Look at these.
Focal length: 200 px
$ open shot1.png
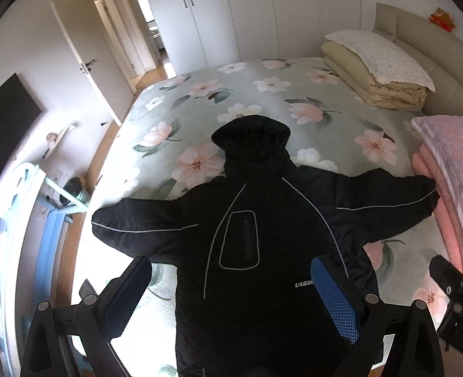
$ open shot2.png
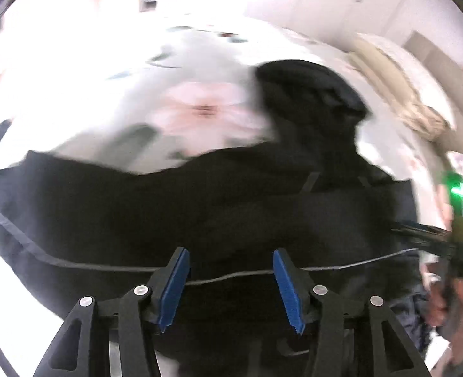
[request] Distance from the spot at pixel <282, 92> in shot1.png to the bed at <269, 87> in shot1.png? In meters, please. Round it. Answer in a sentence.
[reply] The real-world distance between the bed at <269, 87> in shot1.png and the spot at pixel <282, 92> in shot1.png is approximately 0.10 metres.
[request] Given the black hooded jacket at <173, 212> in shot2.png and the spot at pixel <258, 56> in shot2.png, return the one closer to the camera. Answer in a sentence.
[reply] Looking at the black hooded jacket at <173, 212> in shot2.png and the spot at pixel <258, 56> in shot2.png, what sits nearer the lens is the black hooded jacket at <173, 212> in shot2.png.
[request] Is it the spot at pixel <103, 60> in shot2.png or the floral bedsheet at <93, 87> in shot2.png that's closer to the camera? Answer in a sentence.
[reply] Looking at the spot at pixel <103, 60> in shot2.png and the floral bedsheet at <93, 87> in shot2.png, what sits nearer the lens is the floral bedsheet at <93, 87> in shot2.png.
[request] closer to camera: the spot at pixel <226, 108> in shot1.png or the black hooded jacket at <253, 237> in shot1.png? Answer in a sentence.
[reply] Between the black hooded jacket at <253, 237> in shot1.png and the spot at pixel <226, 108> in shot1.png, the nearer to the camera turns out to be the black hooded jacket at <253, 237> in shot1.png.
